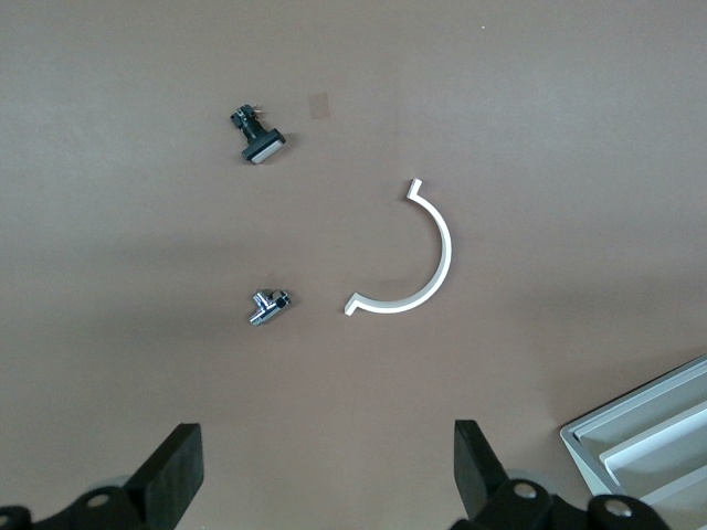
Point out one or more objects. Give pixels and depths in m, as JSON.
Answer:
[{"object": "white curved strip", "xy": [446, 250], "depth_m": 0.547}]

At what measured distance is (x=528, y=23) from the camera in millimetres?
502

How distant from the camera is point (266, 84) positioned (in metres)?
0.510

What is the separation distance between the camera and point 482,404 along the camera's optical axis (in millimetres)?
614

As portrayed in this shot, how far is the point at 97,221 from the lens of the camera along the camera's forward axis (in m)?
0.542

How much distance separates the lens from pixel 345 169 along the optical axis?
1.755 ft

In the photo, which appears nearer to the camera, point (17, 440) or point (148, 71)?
point (148, 71)

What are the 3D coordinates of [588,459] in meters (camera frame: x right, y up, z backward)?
(0.304, -0.249, -0.557)

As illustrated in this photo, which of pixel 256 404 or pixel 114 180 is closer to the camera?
pixel 114 180

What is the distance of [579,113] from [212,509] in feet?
2.472

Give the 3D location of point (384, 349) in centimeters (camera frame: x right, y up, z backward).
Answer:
(3.9, -11.0, -59.0)

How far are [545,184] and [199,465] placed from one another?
52.4 cm

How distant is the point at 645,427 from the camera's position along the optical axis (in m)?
0.592

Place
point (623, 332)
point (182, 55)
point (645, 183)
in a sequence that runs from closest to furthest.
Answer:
point (182, 55) → point (645, 183) → point (623, 332)

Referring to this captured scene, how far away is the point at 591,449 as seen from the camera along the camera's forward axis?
1.912 feet

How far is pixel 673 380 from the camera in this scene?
593mm

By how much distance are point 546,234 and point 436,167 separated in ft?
0.562

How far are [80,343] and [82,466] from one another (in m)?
0.192
